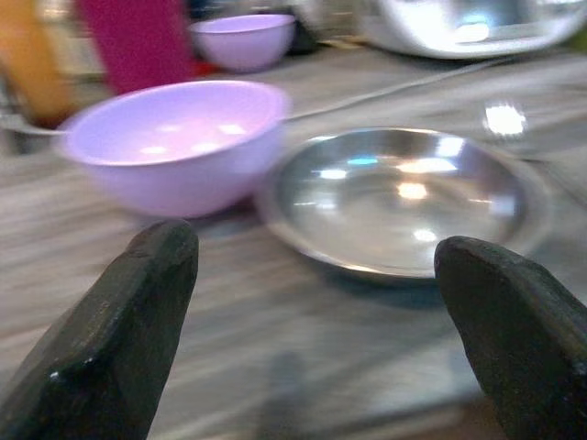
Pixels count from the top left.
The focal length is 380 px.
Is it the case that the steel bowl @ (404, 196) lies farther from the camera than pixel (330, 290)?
Yes

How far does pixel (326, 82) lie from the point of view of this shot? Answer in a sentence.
The z-distance from the camera to pixel (326, 82) is 47.9cm.

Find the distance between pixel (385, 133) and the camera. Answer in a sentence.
The range from the camera to pixel (385, 133) is 26.8cm.

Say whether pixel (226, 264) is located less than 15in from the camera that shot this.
Yes

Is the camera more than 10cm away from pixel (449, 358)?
Yes

